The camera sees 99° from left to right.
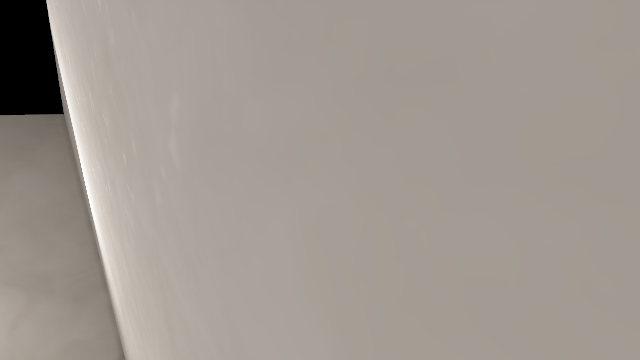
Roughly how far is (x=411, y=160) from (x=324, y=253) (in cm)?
6.0

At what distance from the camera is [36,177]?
2.620m

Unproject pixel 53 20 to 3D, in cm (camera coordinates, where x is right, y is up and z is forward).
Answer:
(-118.7, 71.1, 122.3)

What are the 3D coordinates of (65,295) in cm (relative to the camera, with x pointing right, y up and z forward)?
(-246.9, -112.0, 266.2)

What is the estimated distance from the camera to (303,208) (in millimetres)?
126

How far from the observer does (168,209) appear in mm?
313

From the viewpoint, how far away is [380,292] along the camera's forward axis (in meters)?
0.101

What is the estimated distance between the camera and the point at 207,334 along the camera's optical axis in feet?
0.949

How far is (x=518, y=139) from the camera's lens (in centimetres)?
6.2

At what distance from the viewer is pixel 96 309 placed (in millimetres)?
2799

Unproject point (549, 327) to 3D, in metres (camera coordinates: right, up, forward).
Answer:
(0.054, -0.035, 0.064)

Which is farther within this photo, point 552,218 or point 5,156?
point 5,156

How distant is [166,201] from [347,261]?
0.275 m

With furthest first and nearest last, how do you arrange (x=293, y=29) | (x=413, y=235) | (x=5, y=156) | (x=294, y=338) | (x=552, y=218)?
(x=5, y=156), (x=294, y=338), (x=293, y=29), (x=413, y=235), (x=552, y=218)

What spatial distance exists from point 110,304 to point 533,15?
3.840 meters

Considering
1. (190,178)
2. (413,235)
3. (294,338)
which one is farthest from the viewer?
(190,178)

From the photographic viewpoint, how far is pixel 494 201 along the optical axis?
6.8cm

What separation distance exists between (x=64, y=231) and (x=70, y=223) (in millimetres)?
86

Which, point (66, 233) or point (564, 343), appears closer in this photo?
point (564, 343)

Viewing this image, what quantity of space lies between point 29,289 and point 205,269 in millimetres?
3533

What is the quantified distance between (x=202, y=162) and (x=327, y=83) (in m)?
0.143

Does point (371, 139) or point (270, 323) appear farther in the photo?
point (270, 323)

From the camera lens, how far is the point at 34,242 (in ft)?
8.416
